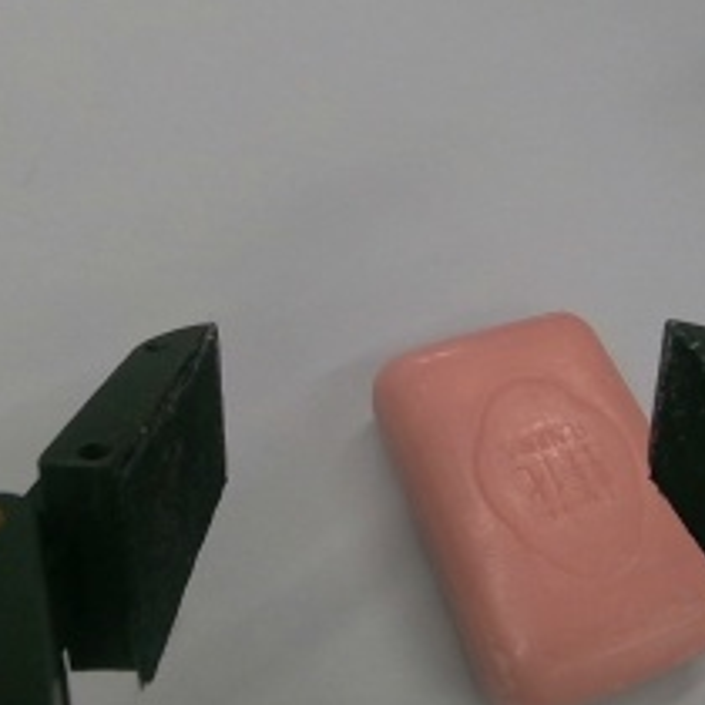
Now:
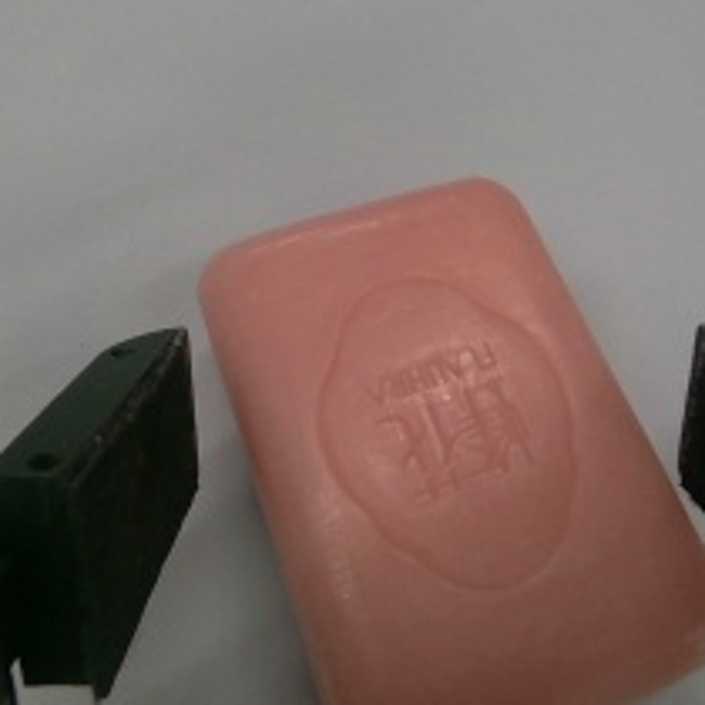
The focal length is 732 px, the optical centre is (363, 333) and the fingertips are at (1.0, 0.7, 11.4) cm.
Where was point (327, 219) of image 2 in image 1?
[465, 338]
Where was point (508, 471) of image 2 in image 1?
[600, 503]
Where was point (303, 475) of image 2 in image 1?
[466, 503]
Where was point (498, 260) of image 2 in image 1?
[582, 367]
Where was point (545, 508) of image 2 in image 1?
[625, 527]
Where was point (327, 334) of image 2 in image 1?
[473, 412]
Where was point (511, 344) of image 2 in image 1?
[595, 422]
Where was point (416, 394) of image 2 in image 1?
[536, 453]
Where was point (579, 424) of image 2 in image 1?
[644, 475]
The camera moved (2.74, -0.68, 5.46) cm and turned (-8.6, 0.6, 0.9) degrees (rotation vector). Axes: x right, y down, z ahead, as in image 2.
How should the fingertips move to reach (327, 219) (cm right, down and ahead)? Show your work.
In image 1: (465, 338)
Lens distortion: small
Without the rotation = (465, 338) rotated by (8.6, -0.6, -0.9) degrees = (457, 226)
Disparity in x = 457 - 327 = 130 px
Pixels from centre = 457 - 363 = 94 px
Depth = (focal length * move right - pixels from centre * move ahead) / disparity = (732 * 2.74 - 94 * 5.46) / 130 = (2005.68 - 513.24) / 130 = 1492.44 / 130 = 11.5 cm
Right of the camera = (x - centre x) * depth / focal length = (327 - 363) * 11.5 / 732 = -0.6 cm
Down from the camera = (y - centre y) * depth / focal length = (219 - 333) * 11.5 / 732 = -1.8 cm
Offset = (right, down, depth) - fingertips = (-0.6, -1.8, 11.5) - (1.0, 0.7, 11.4) = (-1.6, -2.5, 0.1) cm
Is that point where the fingertips would close? no
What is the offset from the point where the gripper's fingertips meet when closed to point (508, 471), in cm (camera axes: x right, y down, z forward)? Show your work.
In image 1: (600, 503)
Lens distortion: small
Without the rotation = (600, 503) rotated by (8.6, -0.6, -0.9) degrees = (588, 386)
Disparity in y = 386 - 471 = -85 px
Pixels from centre = 386 - 333 = 53 px
Depth = (focal length * move down - pixels from centre * move ahead) / disparity = (732 * (-0.68) - 53 * 5.46) / (-85) = (-497.76 - 289.38) / (-85) = -787.14 / (-85) = 9.3 cm
Right of the camera = (x - centre x) * depth / focal length = (508 - 363) * 9.3 / 732 = 1.8 cm
Down from the camera = (y - centre y) * depth / focal length = (471 - 333) * 9.3 / 732 = 1.8 cm
Offset = (right, down, depth) - fingertips = (1.8, 1.8, 9.3) - (1.0, 0.7, 11.4) = (0.8, 1.1, -2.1) cm
Is that point where the fingertips would close? yes
